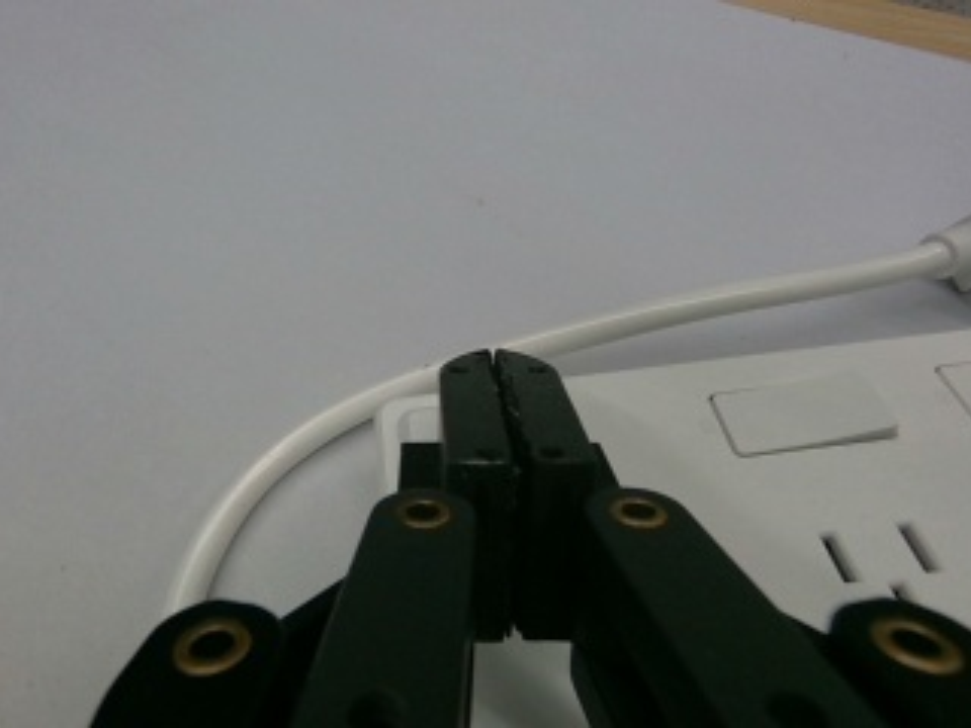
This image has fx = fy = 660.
Q: Swinging the camera right or left would put the switch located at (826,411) closer to the centre of view. Which is it?
A: Right
Q: If the switch were pushed sideways toward the image's nearest edge, would it go left or right?
A: Right
